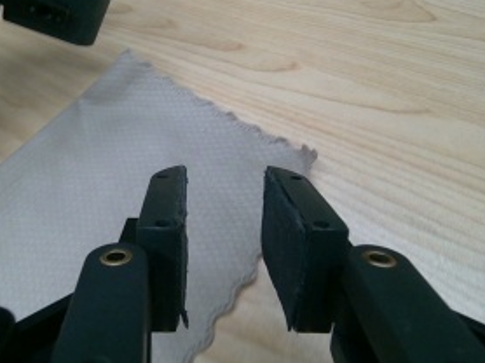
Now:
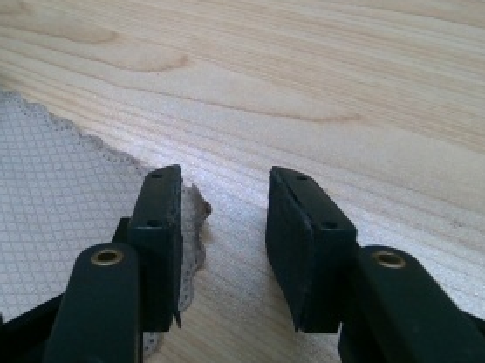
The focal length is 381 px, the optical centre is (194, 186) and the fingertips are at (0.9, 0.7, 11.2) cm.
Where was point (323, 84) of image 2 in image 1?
[401, 87]
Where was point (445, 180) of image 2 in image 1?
out of view
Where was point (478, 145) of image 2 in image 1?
out of view
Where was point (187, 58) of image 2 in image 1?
[296, 64]
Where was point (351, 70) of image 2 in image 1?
[424, 78]
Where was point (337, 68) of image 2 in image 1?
[413, 77]
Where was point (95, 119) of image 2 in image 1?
[227, 101]
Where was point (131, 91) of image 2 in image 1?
[253, 84]
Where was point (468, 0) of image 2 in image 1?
out of view
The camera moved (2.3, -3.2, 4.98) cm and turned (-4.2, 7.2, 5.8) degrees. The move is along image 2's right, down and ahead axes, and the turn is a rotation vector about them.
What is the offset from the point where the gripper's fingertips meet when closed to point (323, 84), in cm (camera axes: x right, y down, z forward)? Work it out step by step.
Same point in image 1: (401, 87)
Lens distortion: small
Corrected for the turn = (401, 87) rotated by (4.2, -7.2, -5.8) degrees = (335, 45)
Parallax in y = 45 − 84 = -39 px
Pixels from centre = 45 − 186 = -141 px
Depth = (focal length × move down − pixels from centre × move ahead) / parallax = (381 × (-3.2) − (-141) × 4.98) / (-39) = (-1219.2 − (-702.18)) / (-39) = -517.02 / (-39) = 13.3 cm
Right of the camera = (x − centre x) × depth / focal length = (323 − 194) × 13.3 / 381 = 4.5 cm
Down from the camera = (y − centre y) × depth / focal length = (84 − 186) × 13.3 / 381 = -3.6 cm
From the fingertips = (right, down, depth) − fingertips = (4.5, -3.6, 13.3) − (0.9, 0.7, 11.2) = (3.6, -4.3, 2.1) cm
Between the fingers? no
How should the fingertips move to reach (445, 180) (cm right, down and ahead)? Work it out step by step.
Same point in image 1: out of view, so can't triangulate
Depth by eye ≈ 11.2 cm
Right of the camera = (x − centre x) × depth / focal length = (445 − 194) × 11.2 / 381 = 7.4 cm
Down from the camera = (y − centre y) × depth / focal length = (180 − 186) × 11.2 / 381 = -0.2 cm
From the fingertips = (right, down, depth) − fingertips = (7.4, -0.2, 11.2) − (0.9, 0.7, 11.2) = (6.5, -0.9, 0.0) cm
Between the fingers? no
